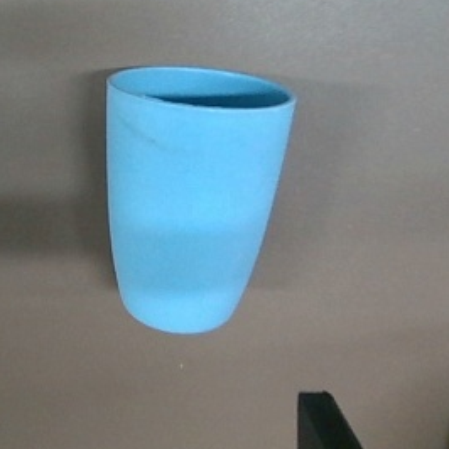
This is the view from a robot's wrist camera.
the small light-blue plastic cup at pixel (196, 134) width across: 6.7 centimeters.
the small light-blue plastic cup at pixel (196, 134) observed depth: 24.3 centimeters.
the small light-blue plastic cup at pixel (196, 134) estimated length: 11.8 centimeters.
